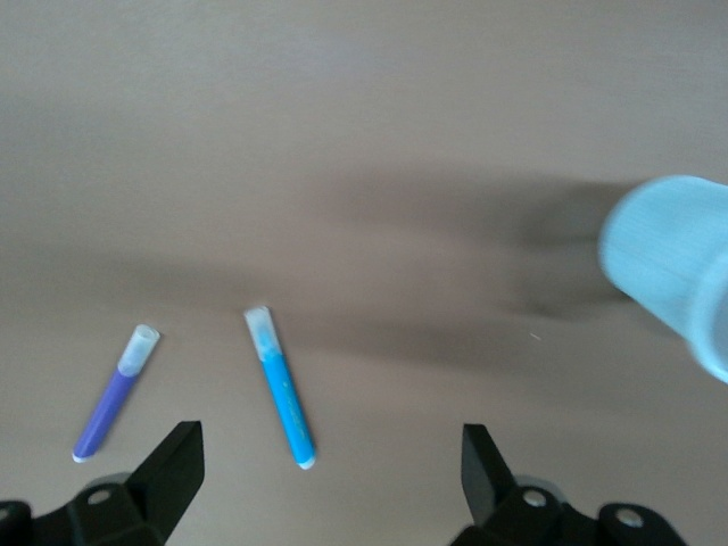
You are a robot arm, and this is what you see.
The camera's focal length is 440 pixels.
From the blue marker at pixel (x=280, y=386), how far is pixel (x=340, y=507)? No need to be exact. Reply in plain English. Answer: About 13 cm, straight-line.
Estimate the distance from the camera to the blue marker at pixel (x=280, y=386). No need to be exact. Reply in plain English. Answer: 31 cm from the camera.
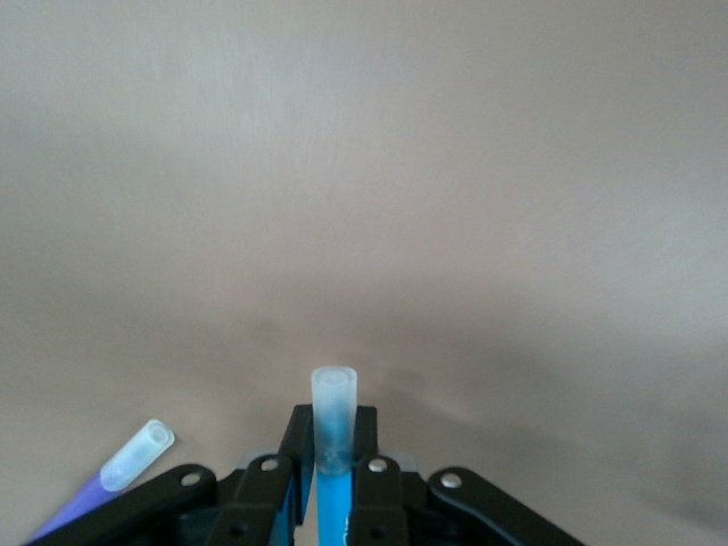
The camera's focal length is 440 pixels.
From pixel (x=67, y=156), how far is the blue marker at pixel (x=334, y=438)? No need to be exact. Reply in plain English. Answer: About 18 cm, straight-line.
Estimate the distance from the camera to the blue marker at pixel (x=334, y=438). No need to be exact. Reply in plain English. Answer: 15 cm from the camera.
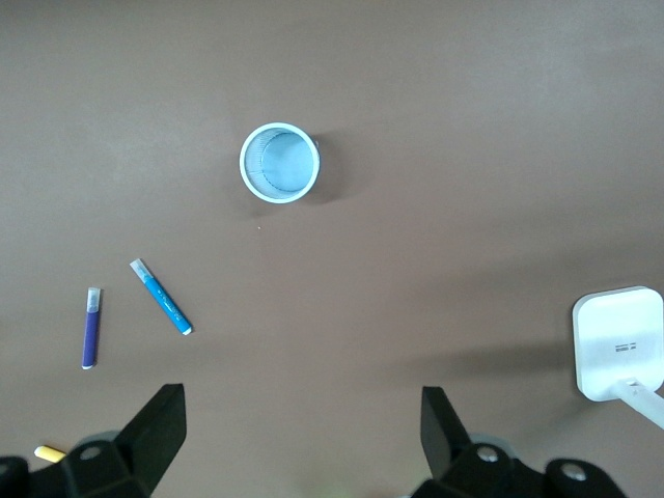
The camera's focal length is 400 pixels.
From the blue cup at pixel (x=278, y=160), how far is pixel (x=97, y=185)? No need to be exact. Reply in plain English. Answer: About 26 cm, straight-line.
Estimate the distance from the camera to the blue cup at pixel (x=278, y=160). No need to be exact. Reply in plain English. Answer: 54 cm from the camera.
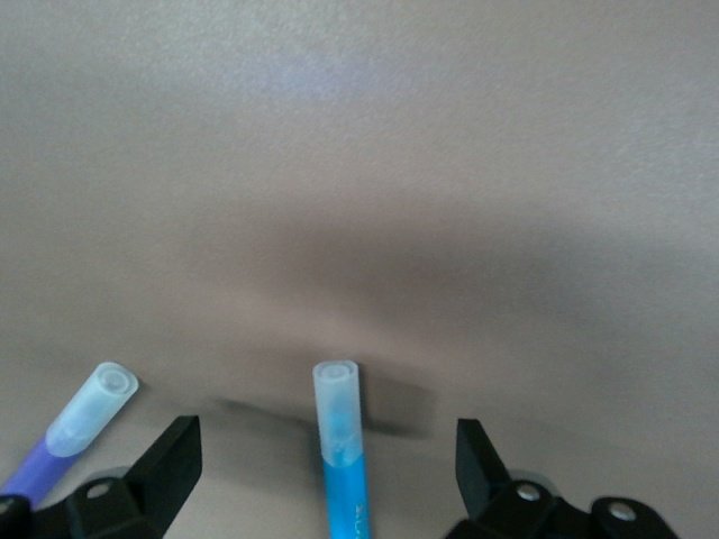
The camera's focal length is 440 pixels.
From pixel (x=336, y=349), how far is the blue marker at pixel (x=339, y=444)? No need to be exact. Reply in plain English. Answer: About 3 cm, straight-line.
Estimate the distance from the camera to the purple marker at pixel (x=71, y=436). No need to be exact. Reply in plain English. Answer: 15 cm from the camera.
